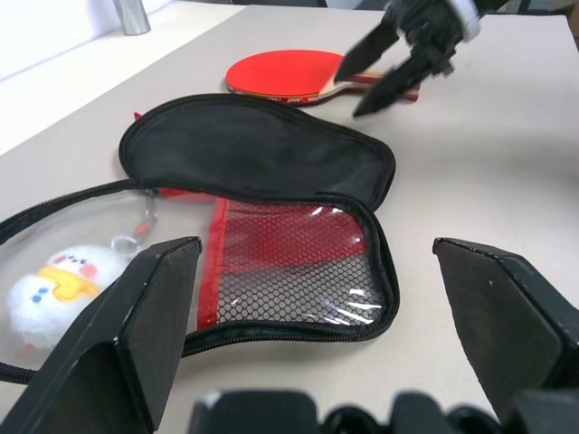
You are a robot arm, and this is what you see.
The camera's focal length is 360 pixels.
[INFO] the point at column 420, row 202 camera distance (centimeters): 28.7
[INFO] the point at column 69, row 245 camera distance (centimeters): 26.6
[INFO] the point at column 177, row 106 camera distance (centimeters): 41.5
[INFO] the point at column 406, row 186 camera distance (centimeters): 30.3
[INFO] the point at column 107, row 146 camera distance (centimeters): 36.9
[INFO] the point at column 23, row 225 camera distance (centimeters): 26.7
